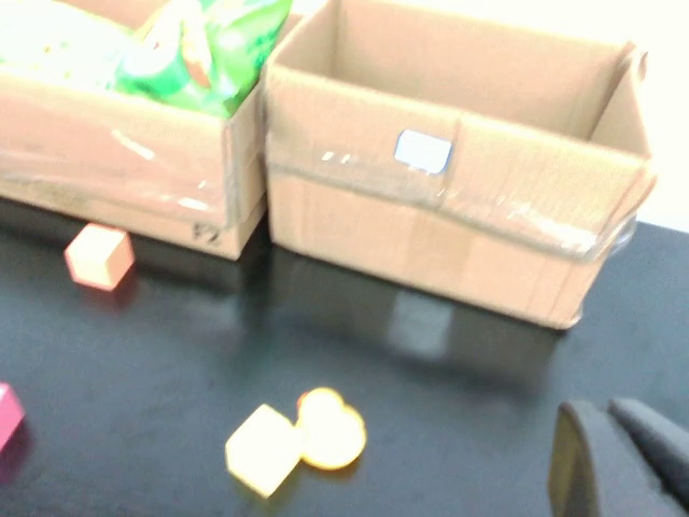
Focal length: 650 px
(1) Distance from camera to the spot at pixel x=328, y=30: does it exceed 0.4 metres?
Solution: yes
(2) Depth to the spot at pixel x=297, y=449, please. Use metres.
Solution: Roughly 0.449 metres from the viewpoint.
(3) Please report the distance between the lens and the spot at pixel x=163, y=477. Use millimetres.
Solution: I'd say 447 millimetres.
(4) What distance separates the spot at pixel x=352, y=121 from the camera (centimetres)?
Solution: 48.3 centimetres.
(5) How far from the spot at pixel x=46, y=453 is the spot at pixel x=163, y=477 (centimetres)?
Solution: 8.2 centimetres or so.
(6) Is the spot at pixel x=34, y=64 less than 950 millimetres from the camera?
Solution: yes
